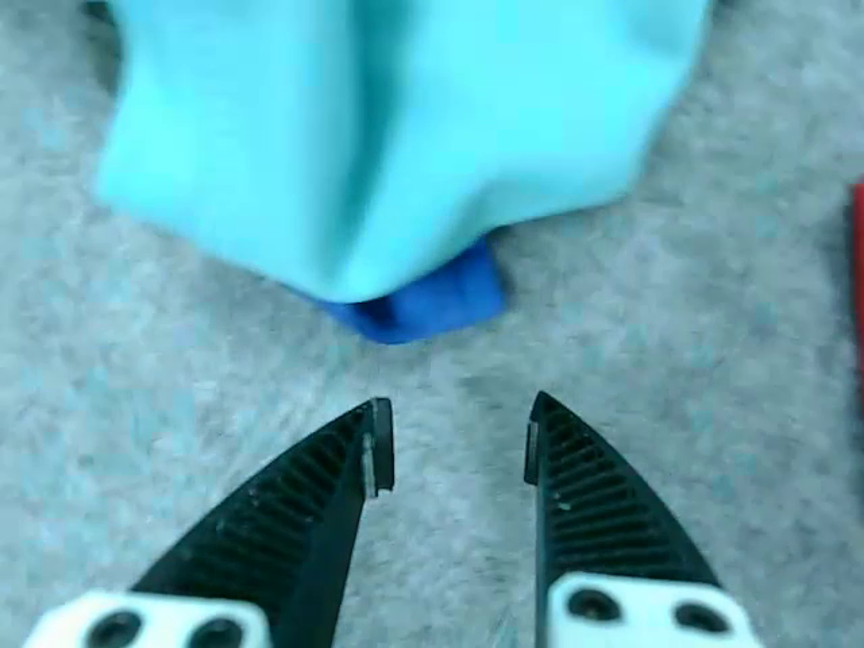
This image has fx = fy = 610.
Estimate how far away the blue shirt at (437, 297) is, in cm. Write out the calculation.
True size ≈ 3.8 cm
Edges: (355, 328), (497, 275)
Size in the image = √((497 − 355)² + (328 − 275)²) = 152 px
Distance = focal length × true size ÷ size in the image = 610 × 3.8 ÷ 152 = 15.2 cm
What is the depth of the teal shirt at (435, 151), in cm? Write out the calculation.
True size ≈ 9.8 cm
Edges: (104, 151), (645, 151)
Size in the image = 645 − 104 = 541 px
Distance = focal length × true size ÷ size in the image = 610 × 9.8 ÷ 541 = 11.0 cm
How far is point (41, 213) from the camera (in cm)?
15.4
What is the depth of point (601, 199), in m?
0.126
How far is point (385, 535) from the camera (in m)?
0.170
